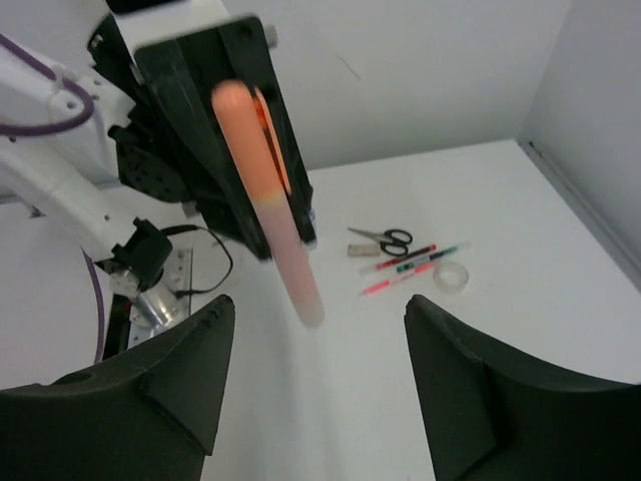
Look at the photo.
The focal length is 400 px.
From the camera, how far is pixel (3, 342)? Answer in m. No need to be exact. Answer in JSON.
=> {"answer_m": 0.59}
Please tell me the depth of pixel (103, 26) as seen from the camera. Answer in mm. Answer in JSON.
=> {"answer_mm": 244}
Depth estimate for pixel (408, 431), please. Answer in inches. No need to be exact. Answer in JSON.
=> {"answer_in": 19}
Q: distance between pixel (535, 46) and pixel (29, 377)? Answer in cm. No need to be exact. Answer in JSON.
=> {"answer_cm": 106}
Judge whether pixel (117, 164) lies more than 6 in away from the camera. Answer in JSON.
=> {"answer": true}
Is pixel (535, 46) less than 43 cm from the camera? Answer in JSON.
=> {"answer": false}
